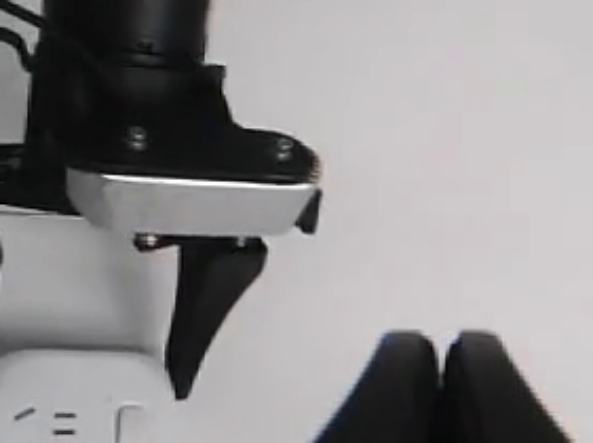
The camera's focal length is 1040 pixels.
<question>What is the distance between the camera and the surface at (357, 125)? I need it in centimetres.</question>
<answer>55.5</answer>
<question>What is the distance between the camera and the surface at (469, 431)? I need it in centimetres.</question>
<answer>9.2</answer>
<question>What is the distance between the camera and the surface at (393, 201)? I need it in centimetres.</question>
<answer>54.0</answer>
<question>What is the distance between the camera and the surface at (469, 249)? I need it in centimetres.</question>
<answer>54.1</answer>
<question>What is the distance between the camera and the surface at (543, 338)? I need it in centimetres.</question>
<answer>53.1</answer>
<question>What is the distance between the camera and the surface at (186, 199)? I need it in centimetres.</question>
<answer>31.9</answer>
